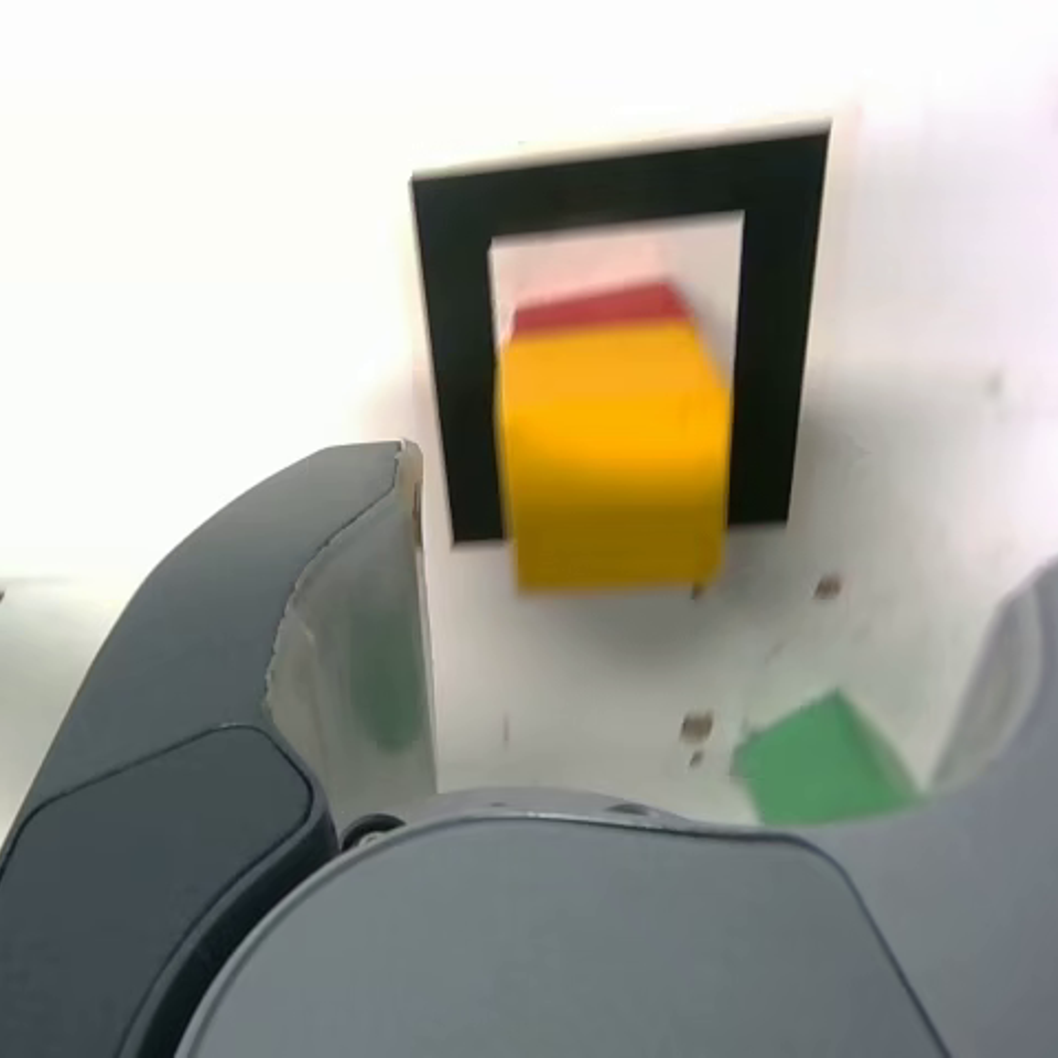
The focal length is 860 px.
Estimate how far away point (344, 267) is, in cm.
22.2
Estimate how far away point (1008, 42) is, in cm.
18.5
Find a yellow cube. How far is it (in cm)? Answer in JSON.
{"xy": [611, 413], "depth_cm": 15.6}
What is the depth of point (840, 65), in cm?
18.9
